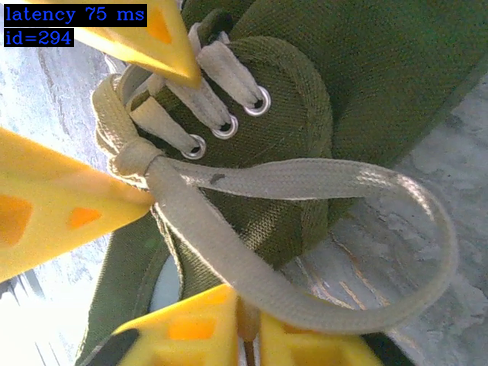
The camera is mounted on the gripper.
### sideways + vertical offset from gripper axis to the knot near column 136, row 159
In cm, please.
left: 2.9; up: 4.5

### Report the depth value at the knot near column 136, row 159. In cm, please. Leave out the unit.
7.7

